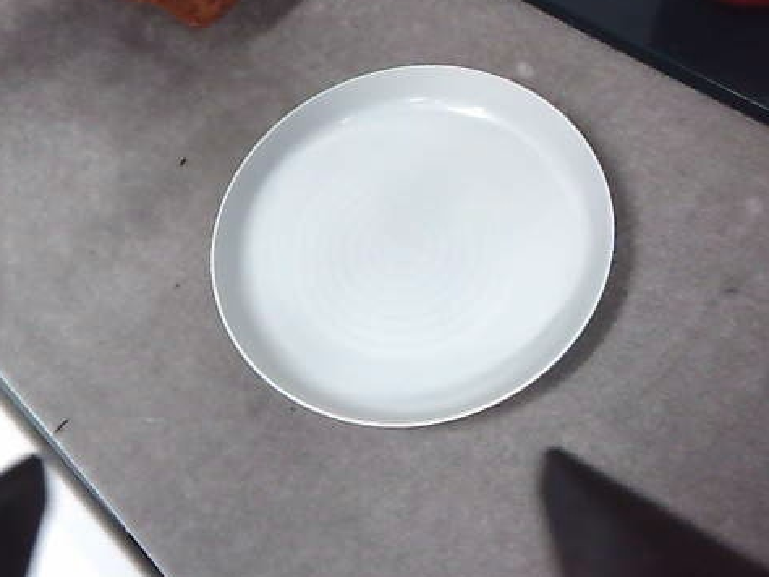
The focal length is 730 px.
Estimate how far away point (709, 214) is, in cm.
32.2
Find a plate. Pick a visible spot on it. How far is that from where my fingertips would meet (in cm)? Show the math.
Where the fingertips would meet: pixel (298, 472), depth ≈ 12.3 cm
Plate: pixel (413, 243), depth ≈ 35.1 cm
Forward = object depth - fingertip depth = 35.1 - 12.3 = 22.8 cm
Right of the fingertips ≈ 5.7 cm
Down from the fingertips ≈ -5.5 cm
Total distance = sqrt(forward^2 + right^2 + down^2) = sqrt(22.8^2 + 5.7^2 + (-5.5)^2) = 24.1 cm
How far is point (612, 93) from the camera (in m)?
0.357
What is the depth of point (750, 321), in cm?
30.2
